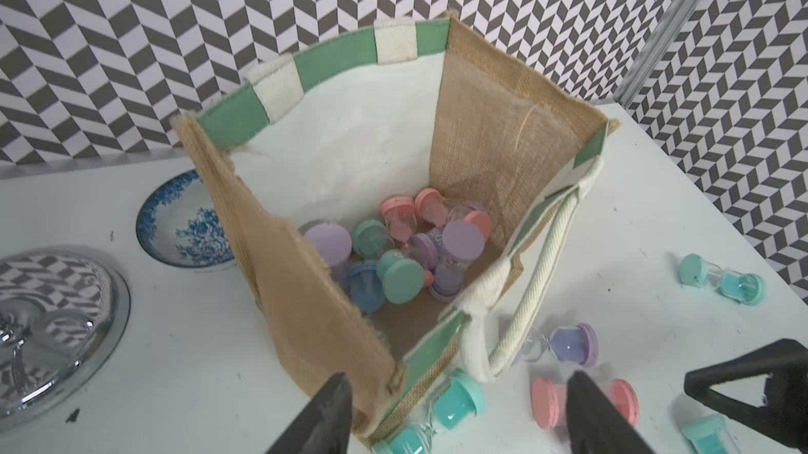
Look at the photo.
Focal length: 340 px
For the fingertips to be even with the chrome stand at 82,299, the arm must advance 17 centimeters.
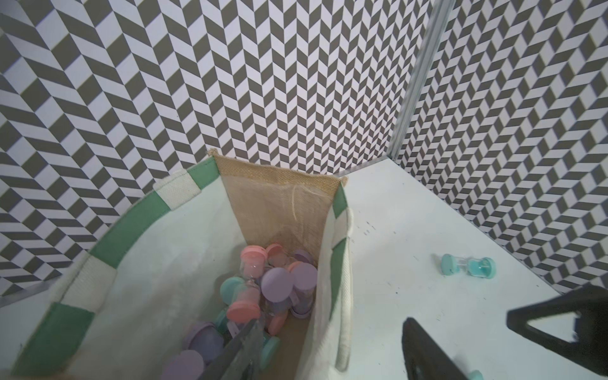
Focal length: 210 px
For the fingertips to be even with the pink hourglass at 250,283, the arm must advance 17 centimeters.
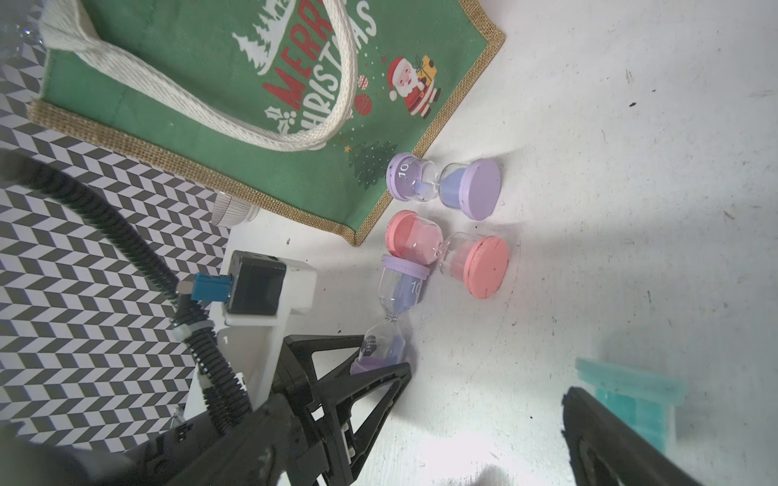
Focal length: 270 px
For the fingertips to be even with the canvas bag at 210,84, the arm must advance 14 centimeters.
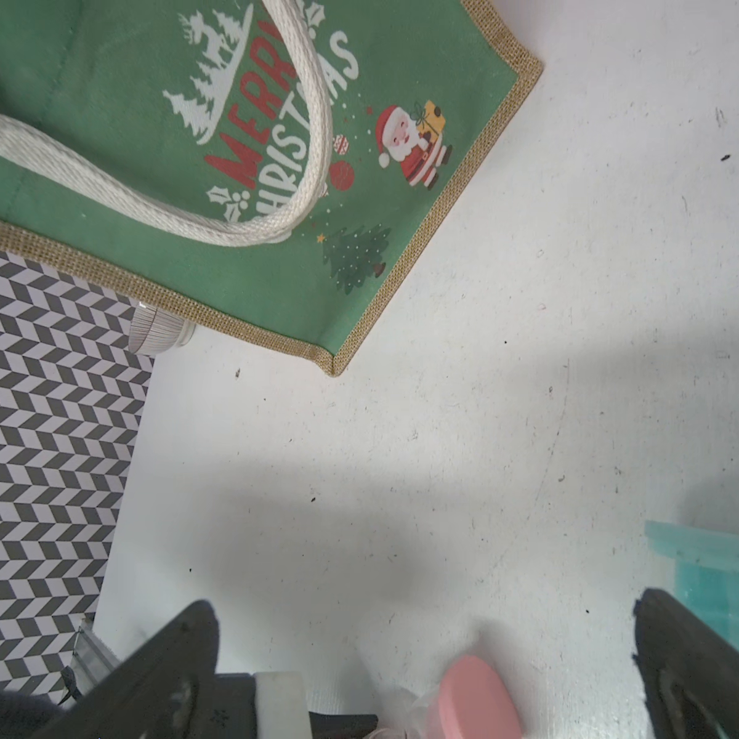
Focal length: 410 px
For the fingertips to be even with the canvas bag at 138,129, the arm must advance 16 centimeters.
